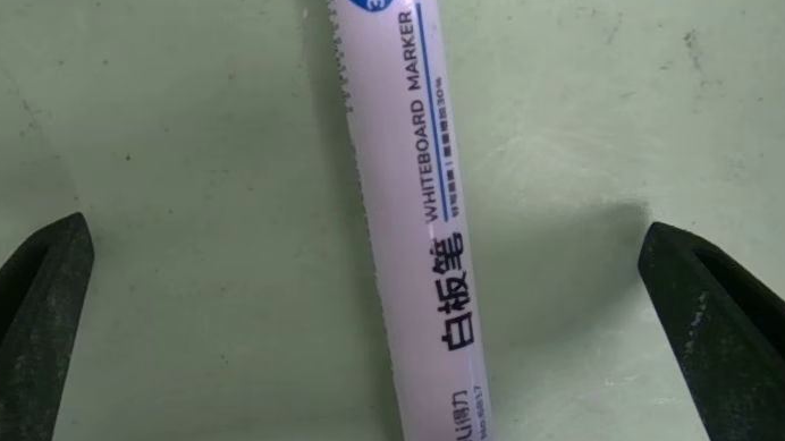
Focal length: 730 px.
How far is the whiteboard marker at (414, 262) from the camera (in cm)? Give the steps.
True span ≈ 1.5 cm
Edge pixels: (376, 269), (470, 254)
Apparent span = sqrt((470 - 376)^2 + (269 - 254)^2) = 95 px
Distance = focal length * true span / apparent span = 730 * 1.5 / 95 = 11.5 cm
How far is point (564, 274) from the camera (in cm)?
12.9
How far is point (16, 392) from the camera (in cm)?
8.7
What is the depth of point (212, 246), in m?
0.126
